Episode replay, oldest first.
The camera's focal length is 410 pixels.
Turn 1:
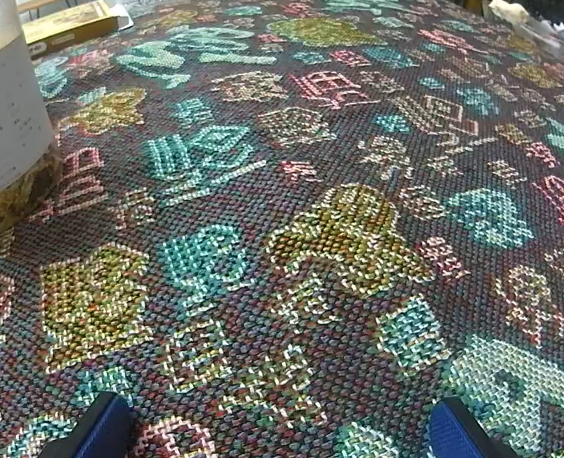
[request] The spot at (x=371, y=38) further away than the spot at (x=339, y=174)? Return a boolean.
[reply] true
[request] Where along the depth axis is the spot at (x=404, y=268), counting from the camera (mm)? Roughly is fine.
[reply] 145 millimeters
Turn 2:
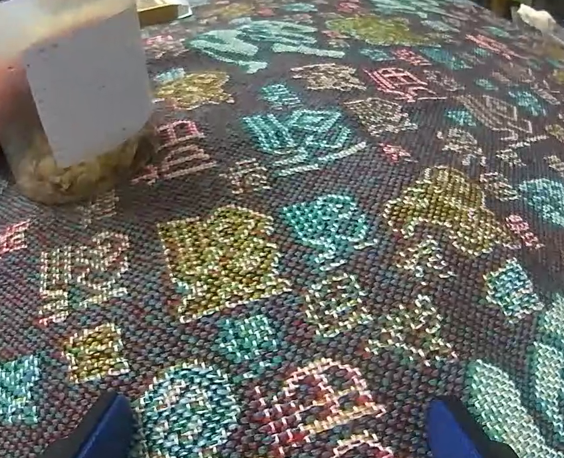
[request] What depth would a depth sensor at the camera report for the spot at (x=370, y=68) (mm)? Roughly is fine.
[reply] 290 millimeters
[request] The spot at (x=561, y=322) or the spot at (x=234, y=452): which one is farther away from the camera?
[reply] the spot at (x=561, y=322)
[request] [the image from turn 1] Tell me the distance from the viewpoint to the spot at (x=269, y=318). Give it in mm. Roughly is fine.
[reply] 131 millimeters
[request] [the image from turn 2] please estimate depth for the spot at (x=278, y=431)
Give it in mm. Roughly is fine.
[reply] 106 millimeters
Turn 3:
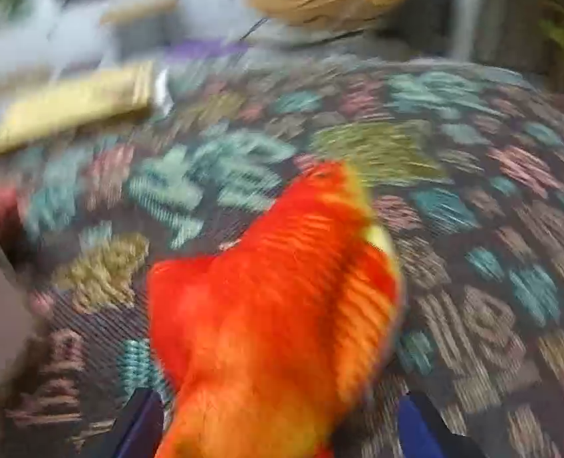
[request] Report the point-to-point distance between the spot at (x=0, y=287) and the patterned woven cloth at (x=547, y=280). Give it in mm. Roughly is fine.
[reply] 294 millimeters
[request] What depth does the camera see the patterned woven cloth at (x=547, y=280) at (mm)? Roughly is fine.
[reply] 215 millimeters
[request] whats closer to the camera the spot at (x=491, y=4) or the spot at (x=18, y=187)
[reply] the spot at (x=18, y=187)
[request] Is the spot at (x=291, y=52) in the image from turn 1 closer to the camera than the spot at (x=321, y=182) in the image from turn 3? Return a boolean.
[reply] false
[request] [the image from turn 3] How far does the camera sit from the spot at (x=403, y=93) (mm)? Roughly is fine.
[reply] 417 millimeters
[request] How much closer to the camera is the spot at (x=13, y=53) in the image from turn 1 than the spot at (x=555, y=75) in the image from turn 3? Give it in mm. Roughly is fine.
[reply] 1433 millimeters
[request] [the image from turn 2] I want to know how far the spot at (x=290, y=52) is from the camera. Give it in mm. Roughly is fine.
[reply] 307 millimeters
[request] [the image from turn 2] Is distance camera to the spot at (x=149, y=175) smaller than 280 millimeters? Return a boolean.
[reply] true
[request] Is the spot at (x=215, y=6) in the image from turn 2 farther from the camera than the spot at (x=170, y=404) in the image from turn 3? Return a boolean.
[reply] true
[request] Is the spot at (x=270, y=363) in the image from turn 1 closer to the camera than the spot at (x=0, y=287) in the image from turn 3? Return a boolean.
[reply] true
